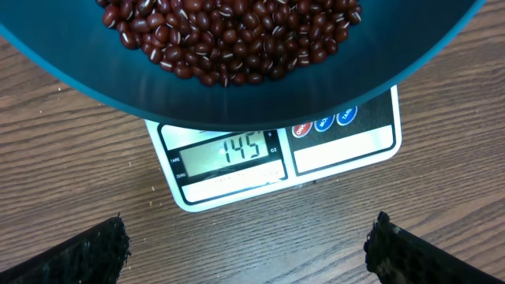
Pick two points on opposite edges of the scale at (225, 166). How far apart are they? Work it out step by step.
True size ≈ 15.3 cm
Edges: (162, 167), (400, 134)
Size in pixels = √((400 - 162)² + (167 - 134)²) = 240 px
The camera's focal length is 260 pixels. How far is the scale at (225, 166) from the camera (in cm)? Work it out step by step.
Distance from the camera = focal length × true size / size in pixels = 260 × 15.3 / 240 = 16.6 cm
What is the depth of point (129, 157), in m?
0.173
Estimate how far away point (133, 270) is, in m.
0.184
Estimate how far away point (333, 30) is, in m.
0.122
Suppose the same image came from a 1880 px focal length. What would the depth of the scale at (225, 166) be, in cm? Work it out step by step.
Distance from the camera = focal length × true size / size in pixels = 1880 × 15.3 / 240 = 119.8 cm
